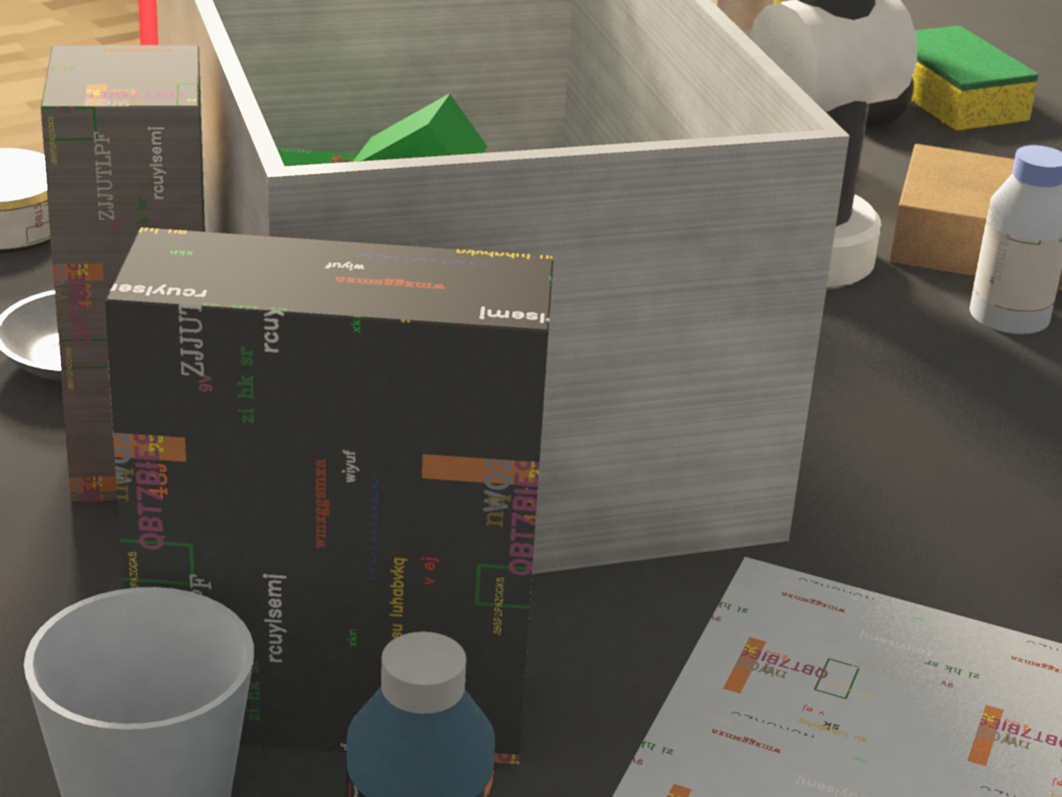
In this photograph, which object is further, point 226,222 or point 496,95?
point 496,95

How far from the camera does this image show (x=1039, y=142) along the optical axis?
1.45m

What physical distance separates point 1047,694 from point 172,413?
1.375 ft

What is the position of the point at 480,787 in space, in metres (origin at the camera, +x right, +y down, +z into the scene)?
(-0.018, 0.141, 0.721)

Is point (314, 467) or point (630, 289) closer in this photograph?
point (314, 467)

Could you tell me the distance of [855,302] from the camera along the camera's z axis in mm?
1220

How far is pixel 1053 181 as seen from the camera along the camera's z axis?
1.16m

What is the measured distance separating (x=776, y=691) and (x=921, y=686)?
6.8 cm

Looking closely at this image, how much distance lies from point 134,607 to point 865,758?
319 mm

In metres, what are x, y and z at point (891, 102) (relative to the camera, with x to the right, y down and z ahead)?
(0.259, -0.213, 1.426)

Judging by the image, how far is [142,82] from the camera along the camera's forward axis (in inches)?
35.79

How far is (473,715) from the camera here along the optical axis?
2.356ft

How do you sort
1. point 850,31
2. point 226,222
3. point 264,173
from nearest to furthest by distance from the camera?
point 264,173, point 226,222, point 850,31

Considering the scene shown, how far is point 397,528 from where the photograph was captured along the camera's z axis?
0.78 m

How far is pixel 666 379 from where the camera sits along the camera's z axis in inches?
36.35

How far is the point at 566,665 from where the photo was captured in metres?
0.90
